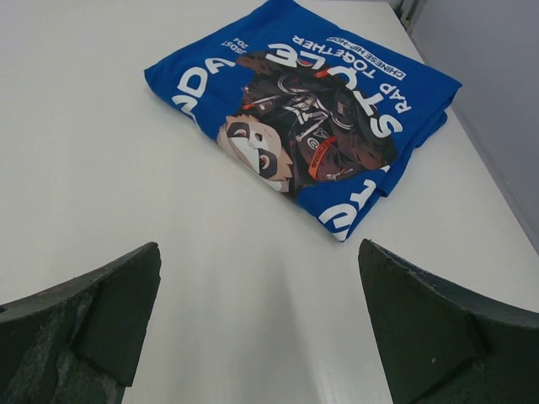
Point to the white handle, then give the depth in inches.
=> This photo doesn't show any white handle.
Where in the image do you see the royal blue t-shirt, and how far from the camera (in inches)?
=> [304, 109], 11.5 inches
